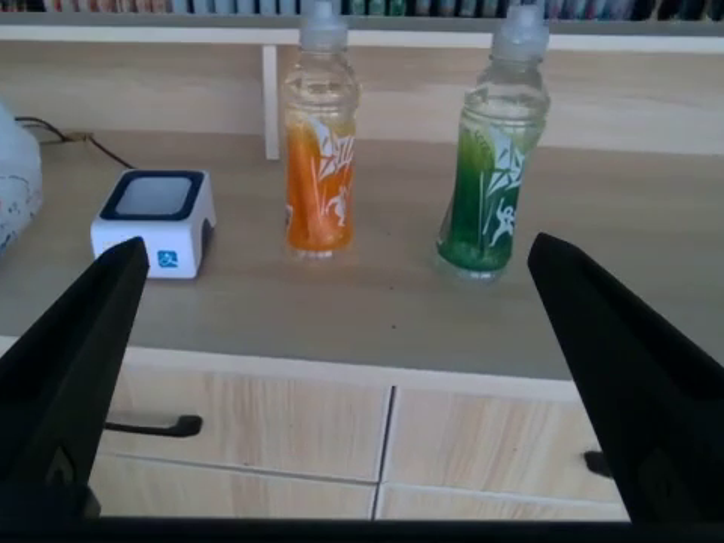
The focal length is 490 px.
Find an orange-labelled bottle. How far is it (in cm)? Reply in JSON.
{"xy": [320, 142], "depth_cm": 34.1}
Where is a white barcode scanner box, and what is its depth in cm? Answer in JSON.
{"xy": [154, 220], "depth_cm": 37.8}
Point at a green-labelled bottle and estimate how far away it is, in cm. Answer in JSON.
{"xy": [498, 153], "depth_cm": 33.3}
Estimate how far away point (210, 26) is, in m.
0.603
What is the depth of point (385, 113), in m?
0.705
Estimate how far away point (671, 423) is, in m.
0.075
